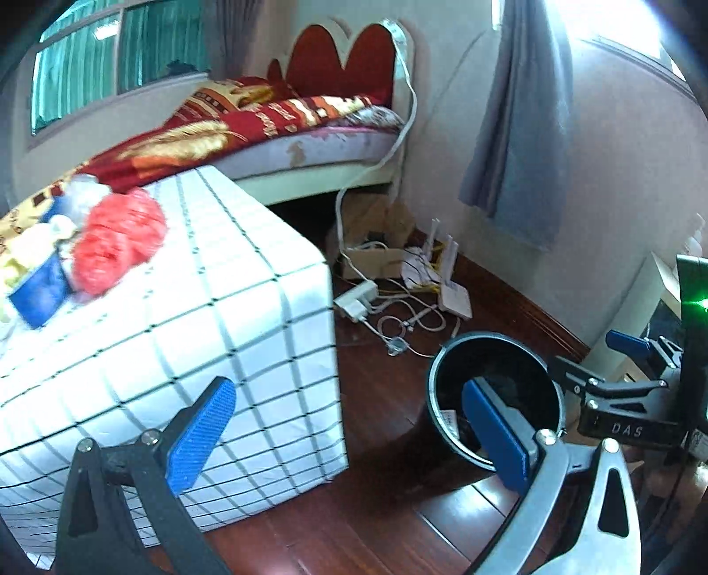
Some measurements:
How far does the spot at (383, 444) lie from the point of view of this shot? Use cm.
49.5 centimeters
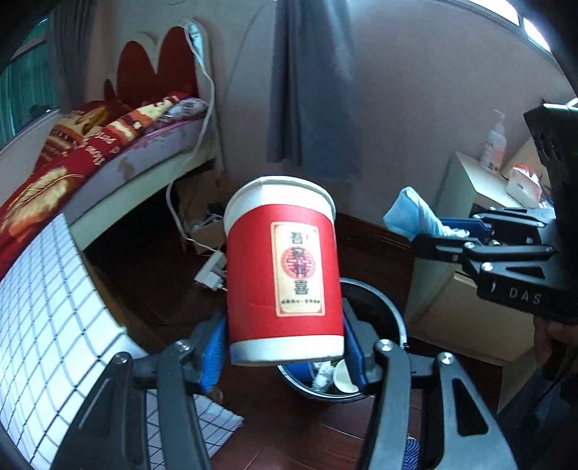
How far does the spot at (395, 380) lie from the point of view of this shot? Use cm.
5.4 centimeters
